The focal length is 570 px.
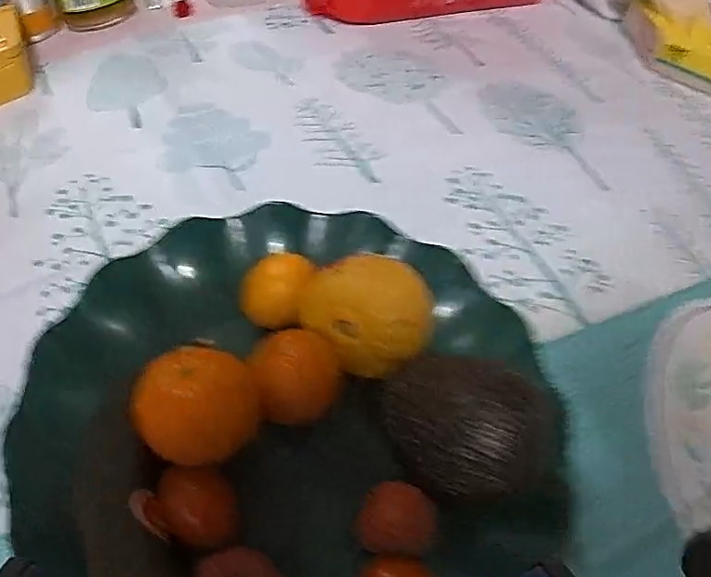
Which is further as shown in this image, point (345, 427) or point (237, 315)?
point (237, 315)

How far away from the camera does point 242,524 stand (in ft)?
0.688

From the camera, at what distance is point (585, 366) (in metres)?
0.285

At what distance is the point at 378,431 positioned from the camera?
0.242 m

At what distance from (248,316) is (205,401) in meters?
0.082

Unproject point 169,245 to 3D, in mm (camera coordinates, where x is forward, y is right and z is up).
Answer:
(266, -88, 23)

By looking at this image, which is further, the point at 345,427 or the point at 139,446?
the point at 345,427

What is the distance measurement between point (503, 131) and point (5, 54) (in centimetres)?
36.7

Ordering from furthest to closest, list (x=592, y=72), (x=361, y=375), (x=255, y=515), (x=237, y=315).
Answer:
1. (x=592, y=72)
2. (x=237, y=315)
3. (x=361, y=375)
4. (x=255, y=515)

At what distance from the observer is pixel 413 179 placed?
0.349 m

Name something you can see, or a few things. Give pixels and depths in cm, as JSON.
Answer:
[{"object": "long dark fruit", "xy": [143, 575], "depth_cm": 16.5}, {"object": "green plate", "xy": [329, 241], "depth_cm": 28.5}]

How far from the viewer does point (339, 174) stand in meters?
0.344

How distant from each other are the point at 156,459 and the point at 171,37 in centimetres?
37.4

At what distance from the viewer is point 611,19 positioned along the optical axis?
0.584 m

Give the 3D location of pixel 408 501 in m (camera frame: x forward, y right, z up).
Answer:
(0.197, 0.020, -0.076)

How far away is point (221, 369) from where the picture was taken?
0.199 m

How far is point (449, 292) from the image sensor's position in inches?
10.86

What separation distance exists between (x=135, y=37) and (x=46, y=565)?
42.4 cm
